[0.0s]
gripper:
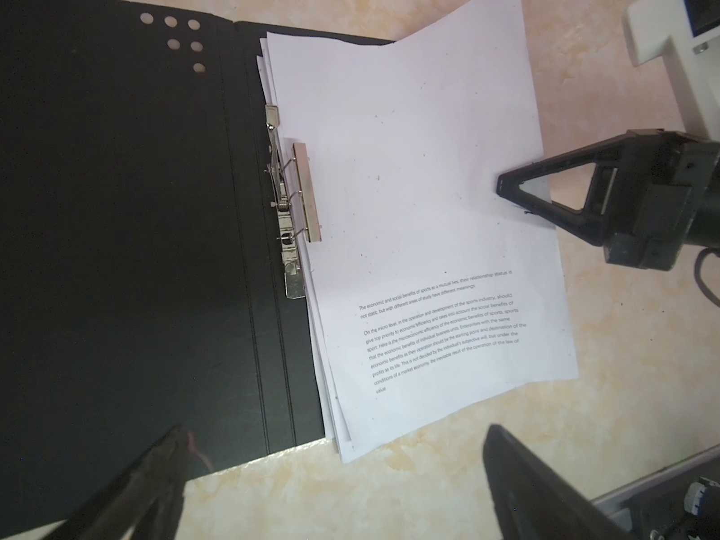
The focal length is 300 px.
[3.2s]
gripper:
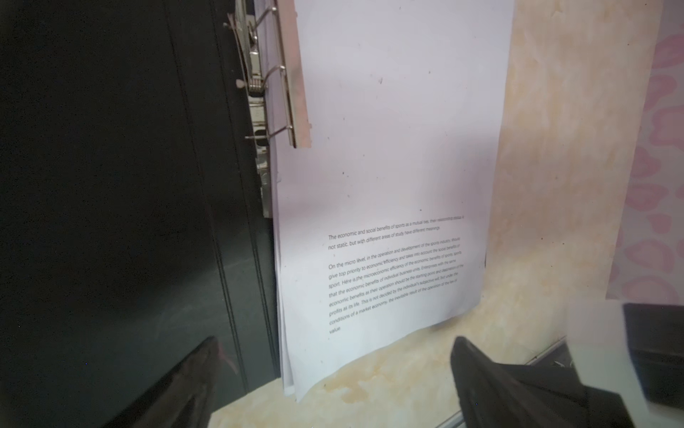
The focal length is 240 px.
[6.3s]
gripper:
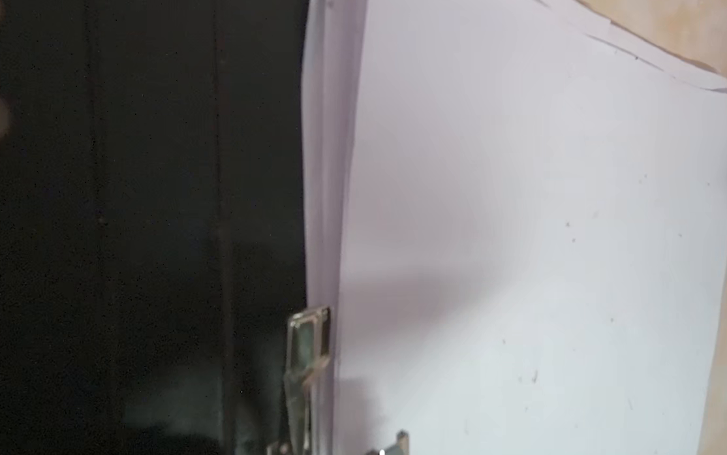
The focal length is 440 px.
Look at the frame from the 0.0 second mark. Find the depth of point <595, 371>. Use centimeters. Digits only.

34.8

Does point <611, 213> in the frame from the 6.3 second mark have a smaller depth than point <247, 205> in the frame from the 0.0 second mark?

yes

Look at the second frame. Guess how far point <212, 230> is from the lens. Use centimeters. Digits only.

12.7

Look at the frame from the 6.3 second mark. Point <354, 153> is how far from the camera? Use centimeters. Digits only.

10.4

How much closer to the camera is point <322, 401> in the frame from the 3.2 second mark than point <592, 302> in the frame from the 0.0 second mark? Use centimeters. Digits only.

17.1

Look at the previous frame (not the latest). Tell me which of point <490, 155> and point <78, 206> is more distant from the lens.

point <490, 155>

